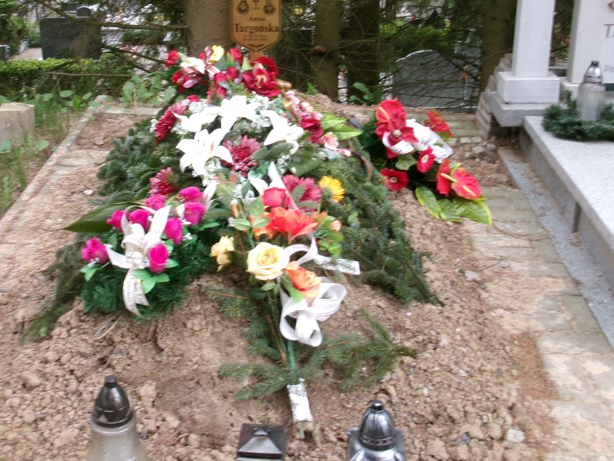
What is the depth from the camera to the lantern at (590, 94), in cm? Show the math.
Opposite edges: (593, 60), (588, 121)
Actual size across the view ≈ 25.1 cm
Size in the image = √((593 - 588)² + (121 - 60)²) = 61 px
Focal length ≈ 810 px
Distance = focal length · actual size / size in the image = 810 · 25.1 / 61 = 333.3 cm
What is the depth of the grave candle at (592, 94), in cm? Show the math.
Opposite edges: (593, 60), (589, 121)
Actual size across the view ≈ 25.1 cm
Size in the image = √((593 - 589)² + (121 - 60)²) = 61 px
Distance = focal length · actual size / size in the image = 810 · 25.1 / 61 = 333.3 cm
